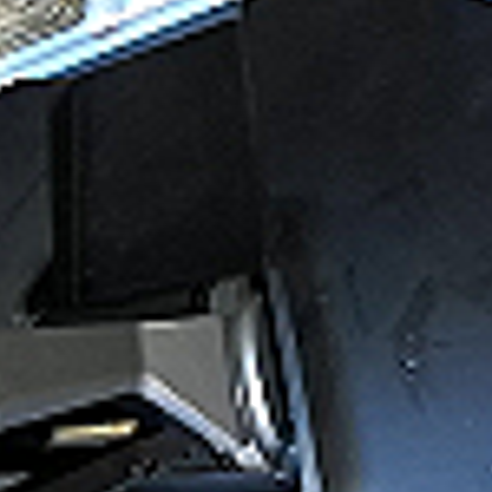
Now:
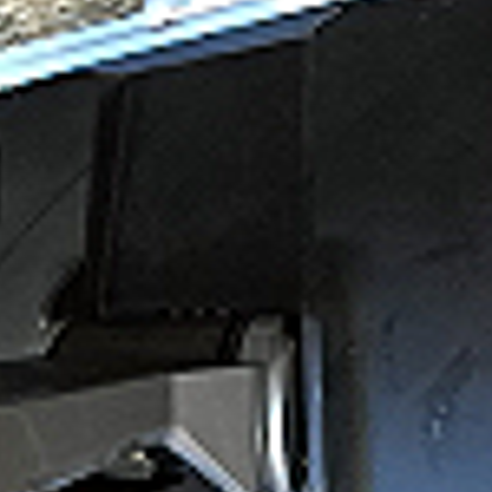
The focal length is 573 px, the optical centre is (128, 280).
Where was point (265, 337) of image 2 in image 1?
[232, 292]
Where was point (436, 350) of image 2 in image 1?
[398, 286]
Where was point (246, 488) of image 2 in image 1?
[230, 435]
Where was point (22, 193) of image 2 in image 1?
out of view
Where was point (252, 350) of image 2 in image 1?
[220, 305]
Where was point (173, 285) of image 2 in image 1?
[143, 268]
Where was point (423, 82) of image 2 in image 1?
[348, 37]
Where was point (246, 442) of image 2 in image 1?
[224, 391]
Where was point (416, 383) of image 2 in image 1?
[384, 320]
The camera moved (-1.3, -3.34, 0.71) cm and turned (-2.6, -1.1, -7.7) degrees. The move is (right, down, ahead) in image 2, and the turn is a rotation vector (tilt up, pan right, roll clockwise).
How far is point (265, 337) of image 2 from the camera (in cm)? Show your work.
In image 1: (232, 292)
Lens distortion: small
With the camera's turn undone = (232, 292) rotated by (2.6, 1.1, 7.7) degrees = (243, 281)
Disparity in y = 281 - 337 = -56 px
Pixels from centre = 281 - 280 = 1 px
Depth = (focal length × move down - pixels from centre × move ahead) / disparity = (573 × (-3.34) - 1 × 0.71) / (-56) = (-1913.82 - 0.71) / (-56) = -1914.53 / (-56) = 34.2 cm
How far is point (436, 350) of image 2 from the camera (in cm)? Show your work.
In image 1: (398, 286)
Lens distortion: small
With the camera's turn undone = (398, 286) rotated by (2.6, 1.1, 7.7) degrees = (410, 297)
Disparity in y = 297 - 350 = -53 px
Pixels from centre = 297 - 280 = 17 px
Depth = (focal length × move down - pixels from centre × move ahead) / disparity = (573 × (-3.34) - 17 × 0.71) / (-53) = (-1913.82 - 12.07) / (-53) = -1925.89 / (-53) = 36.3 cm
